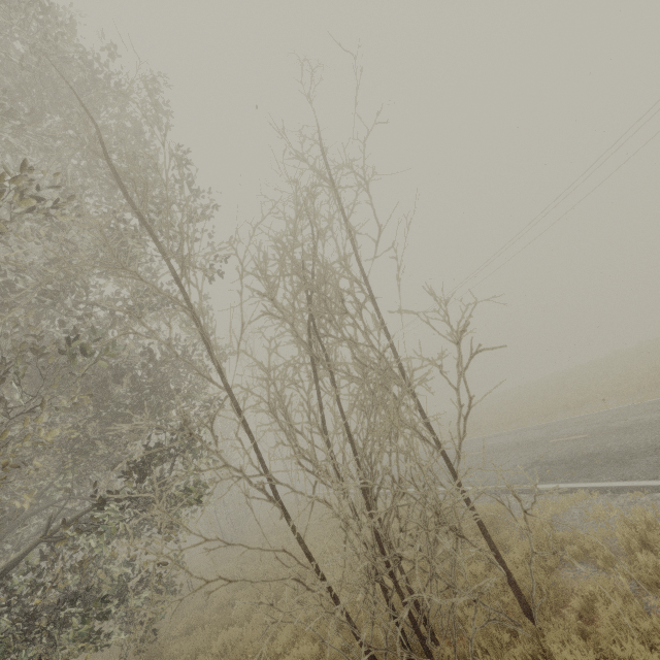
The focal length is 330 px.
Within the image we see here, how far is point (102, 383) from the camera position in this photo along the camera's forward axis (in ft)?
26.8

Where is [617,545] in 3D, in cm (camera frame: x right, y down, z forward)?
(525, 393, 603)

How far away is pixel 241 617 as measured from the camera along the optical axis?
9672 mm

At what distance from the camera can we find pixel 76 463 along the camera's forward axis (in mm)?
8570

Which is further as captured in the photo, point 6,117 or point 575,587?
point 6,117

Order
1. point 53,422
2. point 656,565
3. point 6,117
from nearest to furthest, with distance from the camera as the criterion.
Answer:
point 656,565 < point 6,117 < point 53,422

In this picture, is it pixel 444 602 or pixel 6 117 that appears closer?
pixel 444 602

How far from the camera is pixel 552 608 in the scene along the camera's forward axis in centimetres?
545

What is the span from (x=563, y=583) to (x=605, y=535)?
4.16 ft

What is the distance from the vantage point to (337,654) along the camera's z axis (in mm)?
6340

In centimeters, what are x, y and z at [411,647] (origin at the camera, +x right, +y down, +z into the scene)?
(131, 507, 528)

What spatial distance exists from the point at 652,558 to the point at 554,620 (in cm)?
169

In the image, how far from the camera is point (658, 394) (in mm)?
13602

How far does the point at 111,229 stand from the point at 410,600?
887 centimetres

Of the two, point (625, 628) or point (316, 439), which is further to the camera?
point (316, 439)

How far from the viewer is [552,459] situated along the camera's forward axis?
1093 cm

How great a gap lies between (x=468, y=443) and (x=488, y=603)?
14467 millimetres

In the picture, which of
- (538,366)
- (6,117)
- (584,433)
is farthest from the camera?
(538,366)

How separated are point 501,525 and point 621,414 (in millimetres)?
7949

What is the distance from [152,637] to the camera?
10438 millimetres

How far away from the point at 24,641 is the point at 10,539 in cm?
691

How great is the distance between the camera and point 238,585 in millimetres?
12438

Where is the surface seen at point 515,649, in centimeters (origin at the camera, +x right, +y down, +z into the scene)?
(254, 438, 452)
